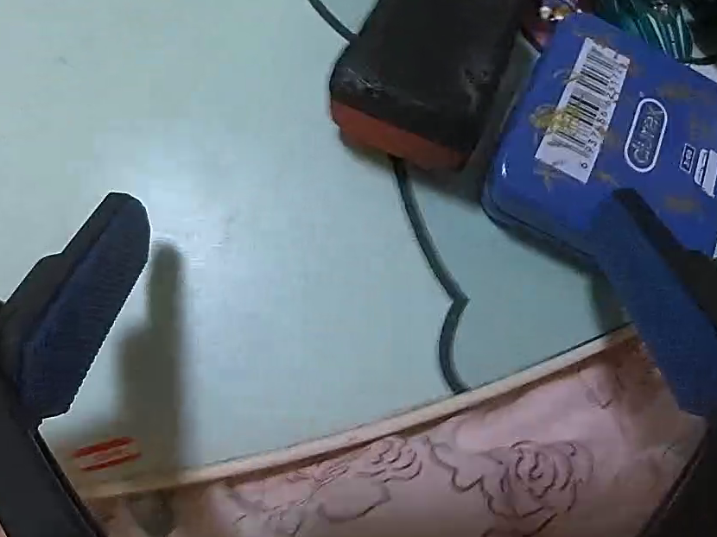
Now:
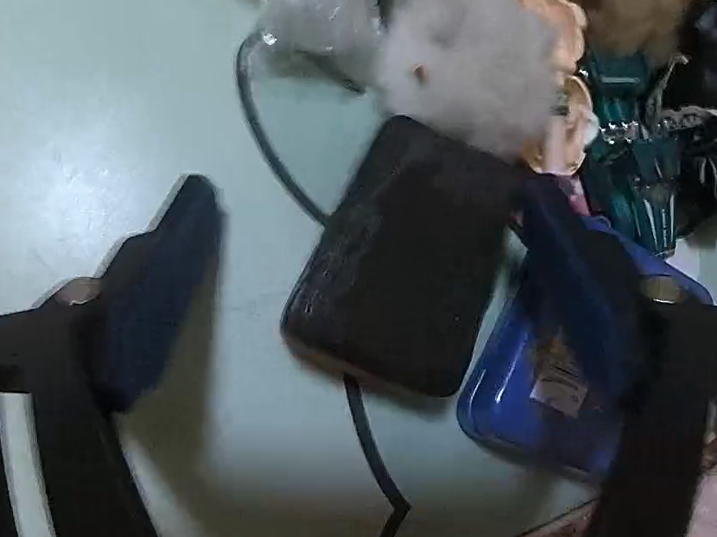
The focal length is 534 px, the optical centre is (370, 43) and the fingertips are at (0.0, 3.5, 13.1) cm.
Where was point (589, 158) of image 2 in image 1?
out of view
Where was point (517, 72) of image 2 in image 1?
out of view
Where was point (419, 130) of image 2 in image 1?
out of view
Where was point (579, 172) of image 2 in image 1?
out of view
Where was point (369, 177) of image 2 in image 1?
out of view
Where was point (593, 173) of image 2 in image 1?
[601, 1]
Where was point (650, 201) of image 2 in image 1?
[654, 16]
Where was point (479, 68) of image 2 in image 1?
out of view
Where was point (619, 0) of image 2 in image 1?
out of view
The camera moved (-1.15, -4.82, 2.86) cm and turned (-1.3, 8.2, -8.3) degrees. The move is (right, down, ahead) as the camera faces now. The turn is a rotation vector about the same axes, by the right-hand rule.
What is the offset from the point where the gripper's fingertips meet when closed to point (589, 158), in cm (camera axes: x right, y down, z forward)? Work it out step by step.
In image 1: out of view, so can't triangulate
Estimated depth ≈ 14.2 cm
Right of the camera ≈ 6.3 cm
Down from the camera ≈ 3.3 cm
From the fingertips = (right, down, depth) - fingertips = (6.3, 3.3, 14.2) - (0.0, 3.5, 13.1) = (6.3, -0.2, 1.1) cm
Between the fingers? no
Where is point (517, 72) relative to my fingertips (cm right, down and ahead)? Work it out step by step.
In image 1: out of view, so can't triangulate
Estimated depth ≈ 12.8 cm
Right of the camera = (x - centre x) × depth / focal length = (517 - 370) × 12.8 / 534 = 3.5 cm
Down from the camera = (y - centre y) × depth / focal length = (72 - 43) × 12.8 / 534 = 0.7 cm
From the fingertips = (right, down, depth) - fingertips = (3.5, 0.7, 12.8) - (0.0, 3.5, 13.1) = (3.5, -2.8, -0.3) cm
Between the fingers? no
